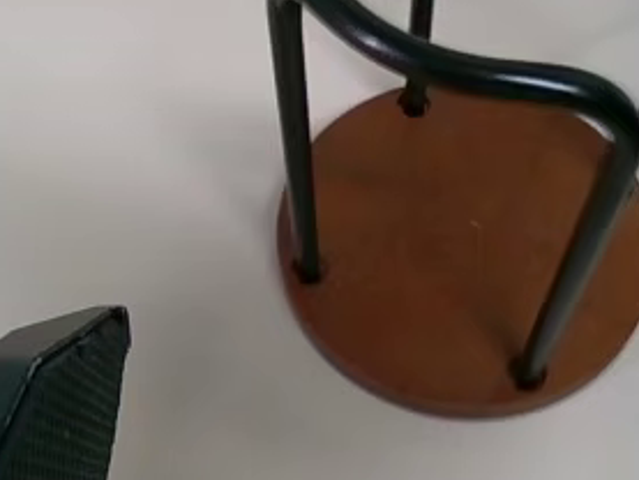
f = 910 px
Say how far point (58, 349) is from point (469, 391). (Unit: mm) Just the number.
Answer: 164
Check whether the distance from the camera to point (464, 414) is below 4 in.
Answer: No.
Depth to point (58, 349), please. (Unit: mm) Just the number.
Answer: 83
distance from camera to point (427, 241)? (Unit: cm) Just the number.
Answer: 25.5
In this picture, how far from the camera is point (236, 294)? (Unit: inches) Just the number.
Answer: 10.1
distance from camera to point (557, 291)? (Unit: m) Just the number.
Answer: 0.185
